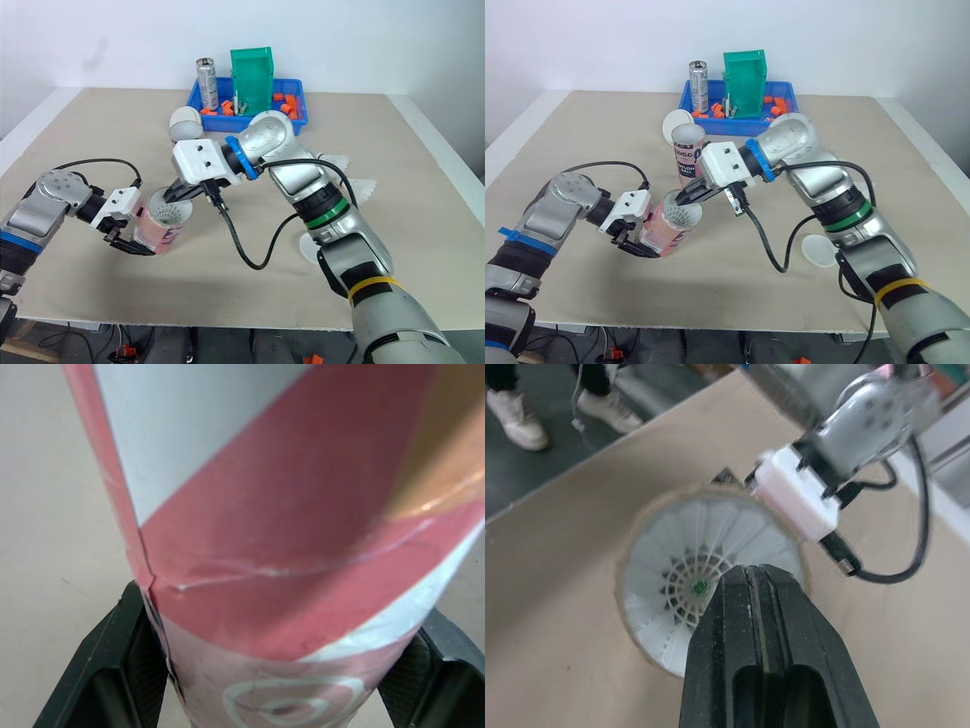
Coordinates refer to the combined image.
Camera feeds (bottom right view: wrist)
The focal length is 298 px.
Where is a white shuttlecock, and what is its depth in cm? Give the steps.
Location: (690, 561)
Edge pixels: (622, 620), (776, 513)
Apparent size = √((776 − 622)² + (620 − 513)²) = 188 px
Physical size ≈ 7.5 cm
Depth = focal length × physical size ÷ apparent size = 298 × 7.5 ÷ 188 = 11.9 cm
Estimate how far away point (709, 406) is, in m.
0.343
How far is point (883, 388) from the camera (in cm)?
15.6
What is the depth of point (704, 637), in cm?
6.3
